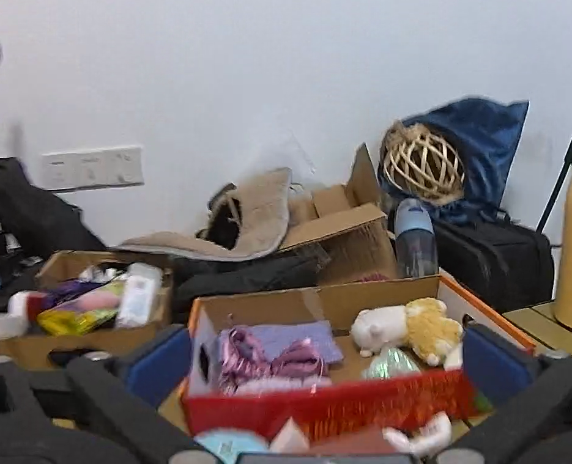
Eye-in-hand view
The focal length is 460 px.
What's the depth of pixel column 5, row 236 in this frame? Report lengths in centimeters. 78.5
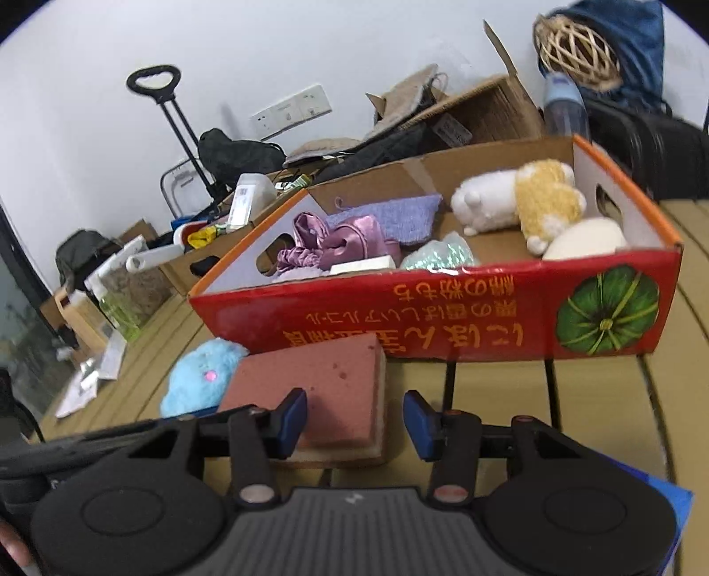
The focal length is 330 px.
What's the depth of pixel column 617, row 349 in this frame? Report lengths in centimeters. 13.5
